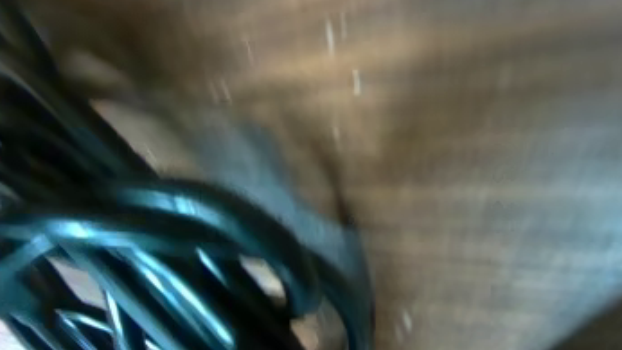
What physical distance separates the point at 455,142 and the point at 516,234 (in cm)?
1.5

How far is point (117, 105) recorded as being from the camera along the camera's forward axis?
0.394 ft

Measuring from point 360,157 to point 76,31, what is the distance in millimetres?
63

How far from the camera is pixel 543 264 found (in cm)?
7.4

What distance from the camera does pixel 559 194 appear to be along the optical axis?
6.7 cm

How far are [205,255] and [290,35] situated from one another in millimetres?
35

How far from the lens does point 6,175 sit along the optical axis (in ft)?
0.320

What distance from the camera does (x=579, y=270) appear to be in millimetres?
71

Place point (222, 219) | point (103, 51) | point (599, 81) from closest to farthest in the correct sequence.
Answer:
point (599, 81)
point (222, 219)
point (103, 51)

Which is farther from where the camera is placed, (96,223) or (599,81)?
(96,223)

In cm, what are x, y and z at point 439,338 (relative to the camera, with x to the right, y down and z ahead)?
(2.2, 2.8, 9.7)

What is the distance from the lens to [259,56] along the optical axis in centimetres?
8.7

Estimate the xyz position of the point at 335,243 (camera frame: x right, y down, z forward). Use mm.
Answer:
(4, 12, 101)

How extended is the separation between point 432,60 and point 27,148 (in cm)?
7.4

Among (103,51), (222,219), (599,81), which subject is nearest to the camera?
(599,81)

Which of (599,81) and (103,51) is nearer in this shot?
(599,81)

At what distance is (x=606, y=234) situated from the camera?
0.066m

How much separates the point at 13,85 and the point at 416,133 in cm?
7.6

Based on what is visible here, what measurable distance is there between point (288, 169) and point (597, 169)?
0.164 ft

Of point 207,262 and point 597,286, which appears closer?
point 597,286

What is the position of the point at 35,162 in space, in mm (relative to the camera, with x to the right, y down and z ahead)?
(-47, -2, 105)

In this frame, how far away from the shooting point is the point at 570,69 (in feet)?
0.192

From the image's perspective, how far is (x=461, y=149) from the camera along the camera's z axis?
7.3cm
